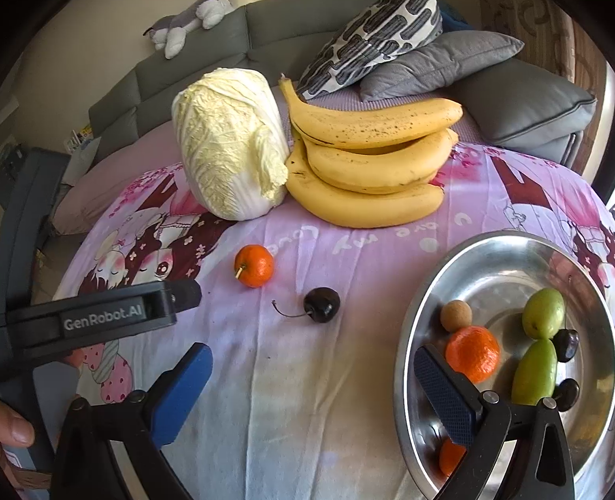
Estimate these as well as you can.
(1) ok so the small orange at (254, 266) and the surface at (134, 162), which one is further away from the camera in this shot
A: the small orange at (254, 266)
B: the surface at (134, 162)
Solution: B
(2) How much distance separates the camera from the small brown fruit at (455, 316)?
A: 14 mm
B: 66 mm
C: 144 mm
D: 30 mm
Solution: C
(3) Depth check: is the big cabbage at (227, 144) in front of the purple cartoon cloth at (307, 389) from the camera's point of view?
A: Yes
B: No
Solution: B
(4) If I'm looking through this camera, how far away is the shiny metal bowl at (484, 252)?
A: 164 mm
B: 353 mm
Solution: A
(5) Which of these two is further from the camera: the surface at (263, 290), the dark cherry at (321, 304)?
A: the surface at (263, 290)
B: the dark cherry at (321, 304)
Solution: A
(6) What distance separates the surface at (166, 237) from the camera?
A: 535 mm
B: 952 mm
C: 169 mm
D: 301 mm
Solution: D
